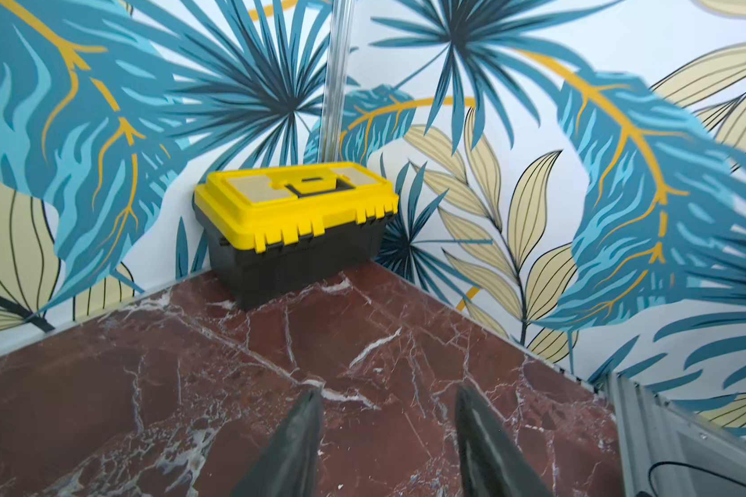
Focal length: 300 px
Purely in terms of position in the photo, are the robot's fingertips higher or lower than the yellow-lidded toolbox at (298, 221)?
lower
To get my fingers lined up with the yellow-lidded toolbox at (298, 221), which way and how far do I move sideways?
139mm left
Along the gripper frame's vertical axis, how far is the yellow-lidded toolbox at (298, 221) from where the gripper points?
118mm down
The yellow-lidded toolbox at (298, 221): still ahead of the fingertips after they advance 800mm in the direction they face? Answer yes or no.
no
